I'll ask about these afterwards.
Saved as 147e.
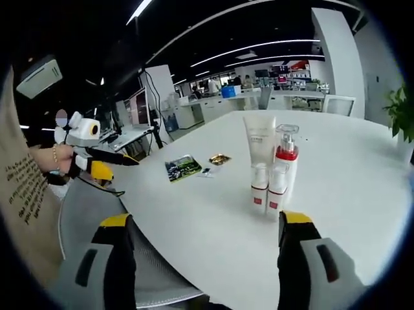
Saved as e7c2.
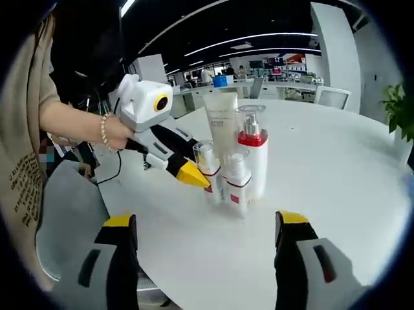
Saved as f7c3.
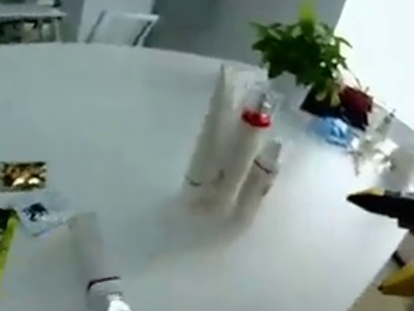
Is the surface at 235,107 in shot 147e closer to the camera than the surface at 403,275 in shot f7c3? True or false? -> False
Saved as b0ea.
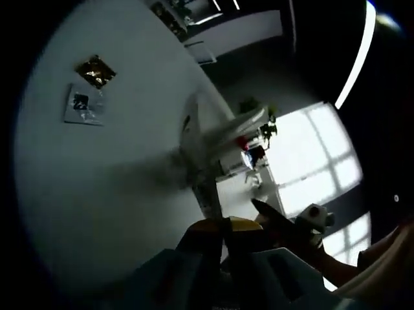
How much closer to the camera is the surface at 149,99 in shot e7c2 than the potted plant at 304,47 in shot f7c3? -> 81.6 centimeters
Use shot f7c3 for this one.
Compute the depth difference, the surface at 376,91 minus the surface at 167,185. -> 166.7 centimeters
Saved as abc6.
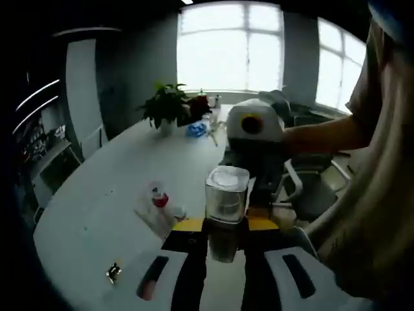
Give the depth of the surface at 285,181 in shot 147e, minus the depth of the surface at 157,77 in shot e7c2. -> -372.9 centimeters
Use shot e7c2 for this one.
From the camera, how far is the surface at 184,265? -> 15.0 centimeters
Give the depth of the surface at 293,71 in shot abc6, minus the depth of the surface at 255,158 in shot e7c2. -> 139.1 centimeters
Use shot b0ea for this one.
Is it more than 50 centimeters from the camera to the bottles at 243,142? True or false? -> False
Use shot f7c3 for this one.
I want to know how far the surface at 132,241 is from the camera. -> 29.9 centimeters
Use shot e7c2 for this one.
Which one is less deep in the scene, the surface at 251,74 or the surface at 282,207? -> The surface at 282,207
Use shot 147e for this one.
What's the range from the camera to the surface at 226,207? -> 28.6 centimeters
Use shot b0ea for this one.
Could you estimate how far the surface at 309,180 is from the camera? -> 189.9 centimeters
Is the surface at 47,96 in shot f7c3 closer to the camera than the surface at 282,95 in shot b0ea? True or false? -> True
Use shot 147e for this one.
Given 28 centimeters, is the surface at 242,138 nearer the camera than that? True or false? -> False
